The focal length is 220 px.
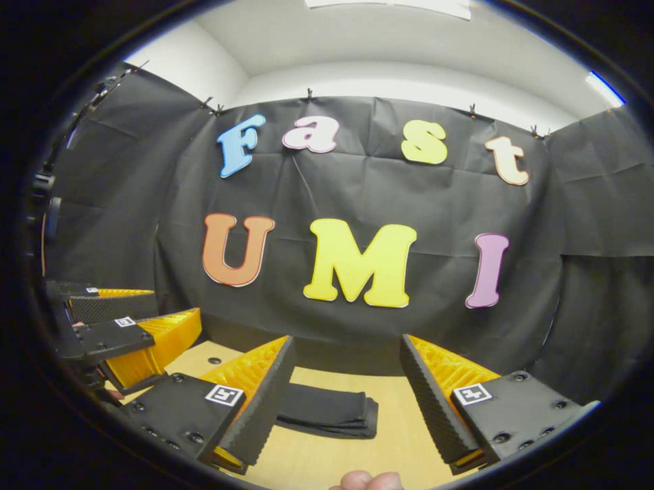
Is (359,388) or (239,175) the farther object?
(239,175)

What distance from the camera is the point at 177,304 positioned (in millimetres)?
875

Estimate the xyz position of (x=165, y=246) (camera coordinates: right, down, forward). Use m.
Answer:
(-0.822, 0.003, 0.899)

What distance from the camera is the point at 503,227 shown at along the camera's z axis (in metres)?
0.720

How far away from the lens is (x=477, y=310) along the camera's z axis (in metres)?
0.675

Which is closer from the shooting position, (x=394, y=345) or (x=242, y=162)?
(x=394, y=345)

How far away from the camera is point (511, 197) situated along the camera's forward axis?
737 mm

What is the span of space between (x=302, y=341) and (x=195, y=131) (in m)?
1.388

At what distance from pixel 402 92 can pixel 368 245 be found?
1081mm

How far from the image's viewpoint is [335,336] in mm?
751

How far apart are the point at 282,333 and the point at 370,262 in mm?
464

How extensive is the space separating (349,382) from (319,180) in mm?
929

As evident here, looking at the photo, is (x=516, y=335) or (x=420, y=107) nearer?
(x=516, y=335)

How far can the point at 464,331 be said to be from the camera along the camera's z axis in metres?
0.669

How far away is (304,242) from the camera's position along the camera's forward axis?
82.9 centimetres

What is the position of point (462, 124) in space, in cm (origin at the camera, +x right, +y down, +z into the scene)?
(70.9, -75.2, 85.0)

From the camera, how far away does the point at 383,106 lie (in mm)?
892

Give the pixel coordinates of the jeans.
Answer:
(327,413)
